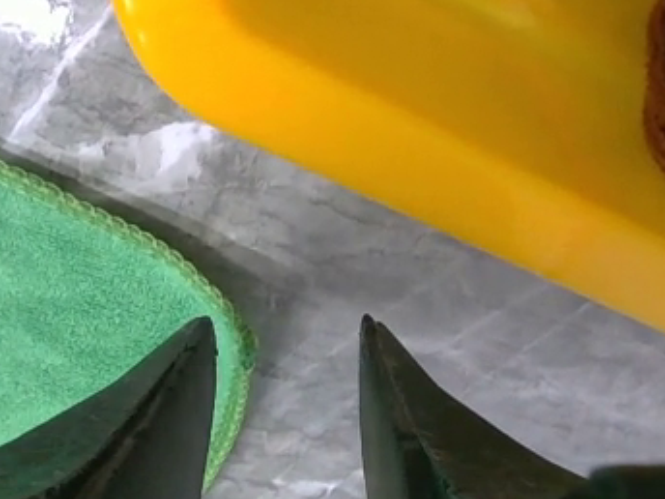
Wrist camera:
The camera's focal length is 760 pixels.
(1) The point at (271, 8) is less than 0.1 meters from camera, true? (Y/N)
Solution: Y.
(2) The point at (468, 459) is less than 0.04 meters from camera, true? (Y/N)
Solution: N.
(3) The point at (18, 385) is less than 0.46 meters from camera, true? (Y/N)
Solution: Y.
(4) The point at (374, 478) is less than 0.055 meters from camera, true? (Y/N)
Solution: N.
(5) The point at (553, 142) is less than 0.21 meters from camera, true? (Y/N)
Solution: Y.
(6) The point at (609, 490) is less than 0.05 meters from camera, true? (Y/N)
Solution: Y.
